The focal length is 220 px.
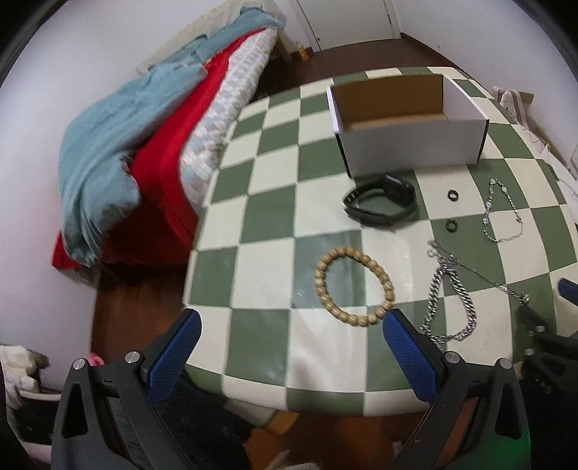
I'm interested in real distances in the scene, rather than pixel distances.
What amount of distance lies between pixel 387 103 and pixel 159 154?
49.3 cm

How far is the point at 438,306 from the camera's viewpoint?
0.540 feet

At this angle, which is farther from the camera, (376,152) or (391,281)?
(376,152)

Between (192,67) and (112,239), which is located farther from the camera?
(192,67)

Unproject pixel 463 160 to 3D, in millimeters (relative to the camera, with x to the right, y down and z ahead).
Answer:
(210, -104, 195)

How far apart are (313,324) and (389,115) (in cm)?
31.1

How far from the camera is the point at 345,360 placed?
179 mm

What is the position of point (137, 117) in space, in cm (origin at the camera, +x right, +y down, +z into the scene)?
(-50.6, -42.0, 50.6)

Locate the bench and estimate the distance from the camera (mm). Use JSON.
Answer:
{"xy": [260, 224], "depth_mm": 282}

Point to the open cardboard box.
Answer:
[408, 123]

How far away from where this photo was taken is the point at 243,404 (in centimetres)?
25.9

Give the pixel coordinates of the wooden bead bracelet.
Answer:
(354,285)

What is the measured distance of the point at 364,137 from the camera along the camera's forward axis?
0.199m

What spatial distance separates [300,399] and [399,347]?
0.460 feet

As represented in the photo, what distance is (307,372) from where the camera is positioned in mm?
186

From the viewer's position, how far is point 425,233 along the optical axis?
0.196 meters

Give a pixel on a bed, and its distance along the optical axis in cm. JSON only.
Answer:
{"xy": [173, 119], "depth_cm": 53.3}

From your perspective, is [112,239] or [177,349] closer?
[177,349]

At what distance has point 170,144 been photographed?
0.432m

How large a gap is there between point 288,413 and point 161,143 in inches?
26.19

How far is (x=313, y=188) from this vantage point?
10.76 inches
